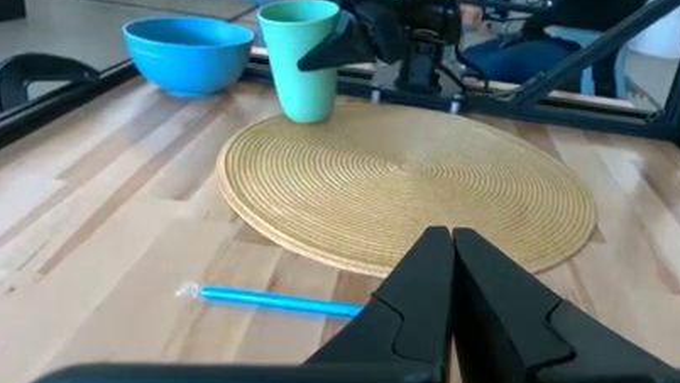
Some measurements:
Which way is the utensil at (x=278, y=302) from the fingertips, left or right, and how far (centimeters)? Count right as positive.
-9.5
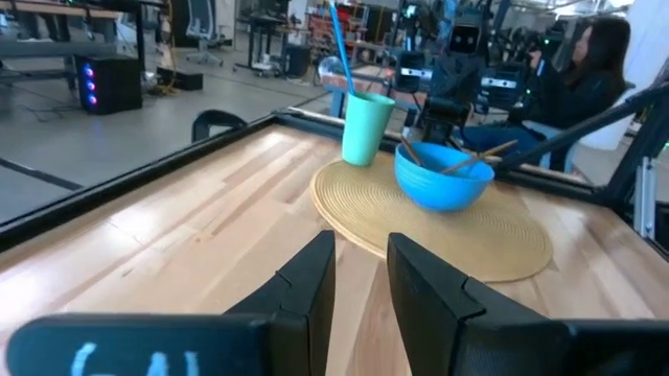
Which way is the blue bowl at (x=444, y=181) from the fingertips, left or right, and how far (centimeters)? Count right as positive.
13.7
